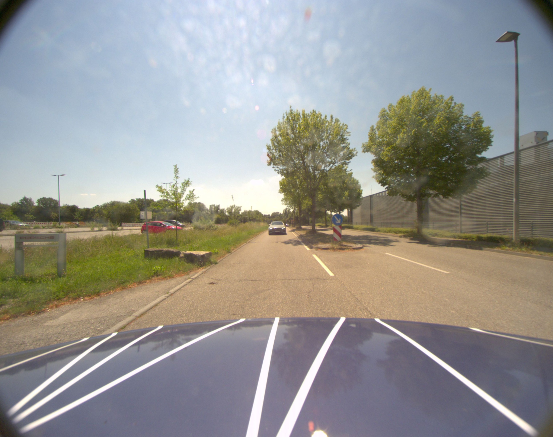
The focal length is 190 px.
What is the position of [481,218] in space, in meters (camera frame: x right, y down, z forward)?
(20.95, -0.24, 19.92)

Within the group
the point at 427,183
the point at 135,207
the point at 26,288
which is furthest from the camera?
the point at 135,207

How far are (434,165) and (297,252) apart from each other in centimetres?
966

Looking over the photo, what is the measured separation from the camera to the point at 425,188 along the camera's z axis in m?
12.4

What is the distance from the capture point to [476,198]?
20.5 m

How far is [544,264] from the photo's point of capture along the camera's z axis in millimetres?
5883

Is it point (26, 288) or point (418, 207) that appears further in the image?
point (418, 207)

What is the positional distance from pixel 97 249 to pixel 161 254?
12.0ft

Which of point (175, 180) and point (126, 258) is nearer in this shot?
point (126, 258)

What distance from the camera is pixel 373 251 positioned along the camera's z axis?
9.00m

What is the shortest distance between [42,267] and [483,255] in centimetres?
1482

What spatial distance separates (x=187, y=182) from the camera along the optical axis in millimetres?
11661

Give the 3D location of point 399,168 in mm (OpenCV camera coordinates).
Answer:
(7994, -3449, 12728)

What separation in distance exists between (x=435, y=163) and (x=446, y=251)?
227 inches

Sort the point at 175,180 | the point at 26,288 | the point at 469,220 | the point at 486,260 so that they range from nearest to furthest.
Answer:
the point at 26,288, the point at 486,260, the point at 175,180, the point at 469,220

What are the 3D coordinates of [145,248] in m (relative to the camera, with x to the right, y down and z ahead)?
(-6.20, 1.31, 9.12)

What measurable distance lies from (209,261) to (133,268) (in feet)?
7.20

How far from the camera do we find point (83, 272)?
5456 mm

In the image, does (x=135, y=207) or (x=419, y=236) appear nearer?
(x=419, y=236)

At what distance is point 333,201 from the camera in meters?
33.0

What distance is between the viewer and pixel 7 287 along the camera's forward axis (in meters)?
4.25

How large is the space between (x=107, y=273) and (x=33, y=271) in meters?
1.94

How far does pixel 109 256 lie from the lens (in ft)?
26.1
